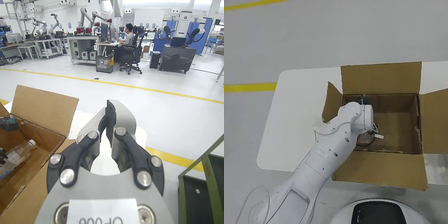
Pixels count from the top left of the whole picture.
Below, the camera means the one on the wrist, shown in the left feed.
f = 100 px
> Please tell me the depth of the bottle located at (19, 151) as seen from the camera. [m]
~0.362 meters
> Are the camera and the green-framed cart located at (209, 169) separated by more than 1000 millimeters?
no
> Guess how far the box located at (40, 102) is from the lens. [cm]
~33.3 centimeters
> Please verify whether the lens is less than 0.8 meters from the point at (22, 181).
yes
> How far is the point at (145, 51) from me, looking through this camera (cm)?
~403.3 centimeters
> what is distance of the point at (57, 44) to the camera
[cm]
~437.1 centimeters
